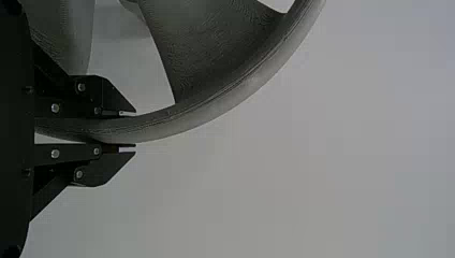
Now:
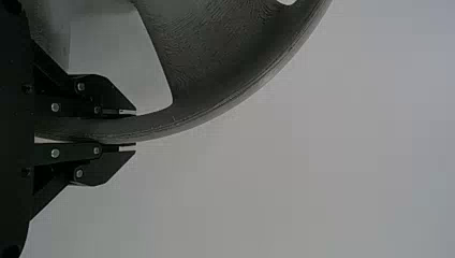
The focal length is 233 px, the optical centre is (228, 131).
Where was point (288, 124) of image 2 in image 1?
[283, 158]
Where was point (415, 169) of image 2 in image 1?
[403, 203]
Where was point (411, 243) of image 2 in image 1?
out of view
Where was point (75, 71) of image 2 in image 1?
hidden
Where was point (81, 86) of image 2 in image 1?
on the gripper
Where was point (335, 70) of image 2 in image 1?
[324, 113]
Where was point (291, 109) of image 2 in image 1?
[286, 145]
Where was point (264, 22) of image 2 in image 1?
moved
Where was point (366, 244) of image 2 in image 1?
out of view
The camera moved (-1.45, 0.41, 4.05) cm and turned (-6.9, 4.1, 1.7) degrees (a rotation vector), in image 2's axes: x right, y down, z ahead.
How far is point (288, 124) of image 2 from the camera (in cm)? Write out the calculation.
In image 1: (283, 158)
Lens distortion: small
Corrected for the turn = (283, 158) rotated by (6.9, -4.1, -1.7) degrees = (266, 128)
Disparity in x = 266 - 288 = -22 px
Pixels from centre = 266 - 228 = 38 px
Depth = (focal length · move right - pixels from centre · move ahead) / disparity = (233 · (-1.45) - 38 · 4.05) / (-22) = (-337.85 - 153.9) / (-22) = -491.75 / (-22) = 22.4 cm
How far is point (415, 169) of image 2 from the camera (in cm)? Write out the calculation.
In image 1: (403, 203)
Lens distortion: small
Corrected for the turn = (403, 203) rotated by (6.9, -4.1, -1.7) degrees = (375, 166)
Disparity in x = 375 - 415 = -40 px
Pixels from centre = 375 - 228 = 147 px
Depth = (focal length · move right - pixels from centre · move ahead) / disparity = (233 · (-1.45) - 147 · 4.05) / (-40) = (-337.85 - 595.35) / (-40) = -933.2 / (-40) = 23.3 cm
